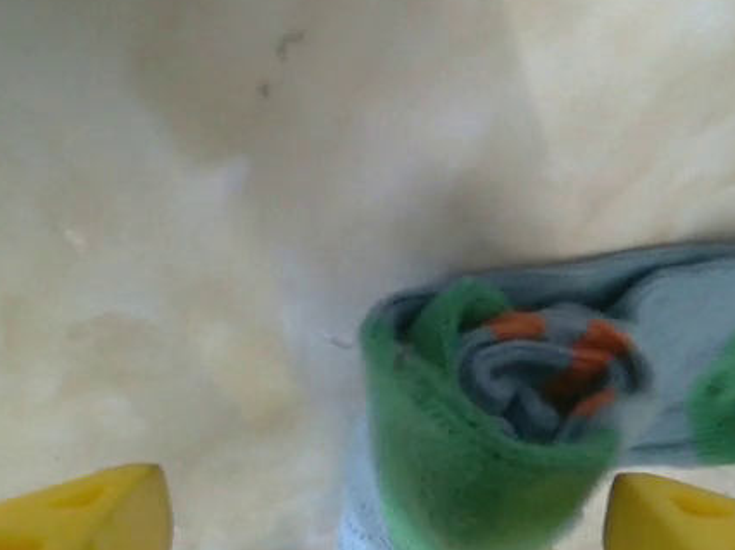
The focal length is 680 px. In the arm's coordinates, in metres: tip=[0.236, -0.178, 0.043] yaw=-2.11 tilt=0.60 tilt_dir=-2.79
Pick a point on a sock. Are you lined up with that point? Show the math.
Sock: at (518, 383)
Going straight down, the gripper lands at: (375, 480)
Gap right in the image: about 0.028 m
Gap up in the image: about -0.003 m
Image right, in the arm's axes = (cos(yaw), sin(yaw)) = (cos(-2.11), sin(-2.11)) = (-0.513, -0.858)
Image up, in the arm's axes = (-sin(yaw), cos(yaw)) = (0.858, -0.513)
Move = gap right * image right + gap up * image up = 0.028 * (-0.513, -0.858) + (-0.003) * (0.858, -0.513) = (-0.017, -0.022) m
New position = tip + move = (0.236, -0.178) + (-0.017, -0.022) = (0.219, -0.200) m
Length of the move = sqrt((-0.017)^2 + (-0.022)^2) = 0.028 m
Lined up (within 0.02 m)? 0.028 >= 0.02, so no
